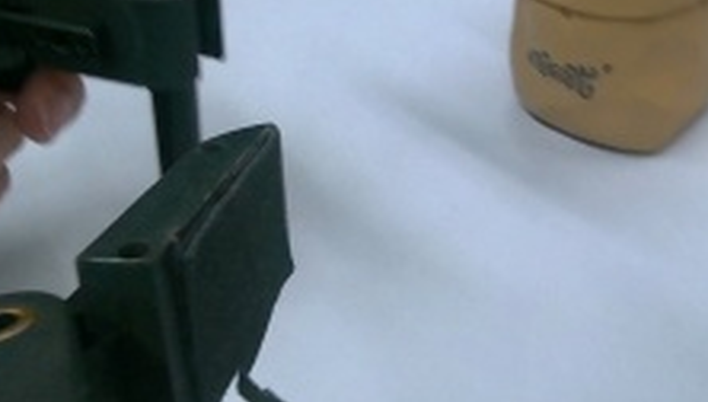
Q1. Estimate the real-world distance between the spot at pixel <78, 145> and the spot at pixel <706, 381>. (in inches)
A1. 11 inches

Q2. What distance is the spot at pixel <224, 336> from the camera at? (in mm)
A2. 84 millimetres

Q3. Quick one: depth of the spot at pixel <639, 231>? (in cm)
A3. 22 centimetres

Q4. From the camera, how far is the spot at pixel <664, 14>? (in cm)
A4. 21 centimetres

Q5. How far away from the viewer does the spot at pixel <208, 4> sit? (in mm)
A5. 177 millimetres

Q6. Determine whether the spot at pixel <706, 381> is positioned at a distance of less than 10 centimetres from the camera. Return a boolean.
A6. false

